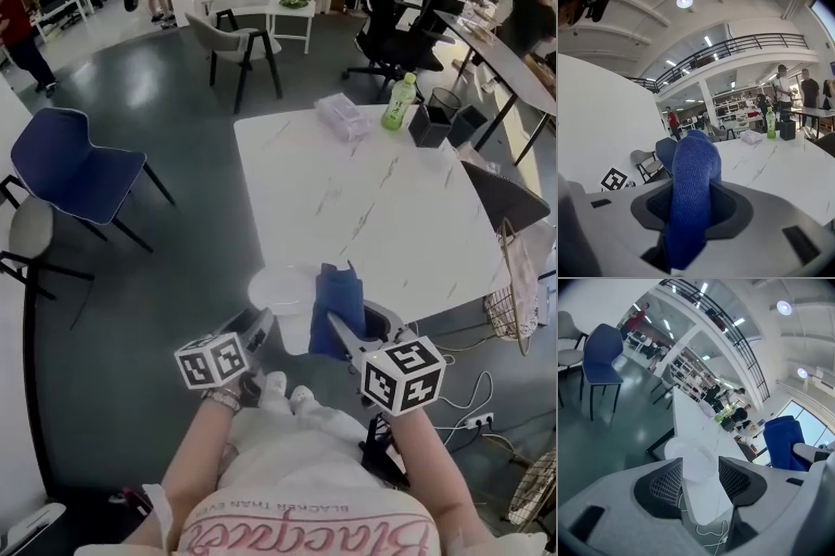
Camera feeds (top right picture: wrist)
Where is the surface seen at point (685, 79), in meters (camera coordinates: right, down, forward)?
(-0.433, -2.460, 2.929)

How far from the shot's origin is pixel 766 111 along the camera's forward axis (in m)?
1.264

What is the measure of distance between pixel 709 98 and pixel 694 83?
0.903 metres

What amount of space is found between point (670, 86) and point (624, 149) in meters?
3.337

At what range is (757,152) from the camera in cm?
41.8

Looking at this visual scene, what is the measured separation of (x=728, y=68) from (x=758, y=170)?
343.9cm

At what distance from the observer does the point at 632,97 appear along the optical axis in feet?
4.469

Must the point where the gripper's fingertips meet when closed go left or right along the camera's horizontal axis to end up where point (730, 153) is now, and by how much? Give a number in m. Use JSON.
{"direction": "right", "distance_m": 0.239}

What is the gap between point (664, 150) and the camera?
1317 millimetres

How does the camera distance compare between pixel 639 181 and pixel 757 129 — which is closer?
pixel 639 181

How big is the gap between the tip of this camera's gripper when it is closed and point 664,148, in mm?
1331

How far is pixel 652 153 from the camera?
1.531 meters

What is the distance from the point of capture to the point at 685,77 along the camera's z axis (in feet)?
9.503

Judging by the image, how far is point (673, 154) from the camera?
138.8cm

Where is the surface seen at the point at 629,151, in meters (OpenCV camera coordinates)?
(-1.246, 0.248, 1.231)

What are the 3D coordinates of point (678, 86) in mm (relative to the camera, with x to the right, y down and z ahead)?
(-782, -2328, 3211)

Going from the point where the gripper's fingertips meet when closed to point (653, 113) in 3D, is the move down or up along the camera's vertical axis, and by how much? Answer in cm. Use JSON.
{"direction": "up", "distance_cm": 68.6}

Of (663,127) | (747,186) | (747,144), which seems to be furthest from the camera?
(663,127)

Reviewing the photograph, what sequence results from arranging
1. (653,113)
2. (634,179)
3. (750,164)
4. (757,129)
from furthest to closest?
(757,129)
(653,113)
(634,179)
(750,164)

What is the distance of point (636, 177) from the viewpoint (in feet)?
4.109

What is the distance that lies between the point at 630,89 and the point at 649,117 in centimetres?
78.4

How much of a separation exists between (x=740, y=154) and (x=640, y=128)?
1.831 m

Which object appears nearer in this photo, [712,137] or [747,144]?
[747,144]

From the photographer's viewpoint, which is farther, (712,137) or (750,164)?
(712,137)

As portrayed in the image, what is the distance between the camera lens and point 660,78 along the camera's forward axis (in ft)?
11.575

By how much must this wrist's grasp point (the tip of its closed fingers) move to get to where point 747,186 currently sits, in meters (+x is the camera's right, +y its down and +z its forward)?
(0.206, 0.127, 0.152)

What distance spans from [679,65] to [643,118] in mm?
3659
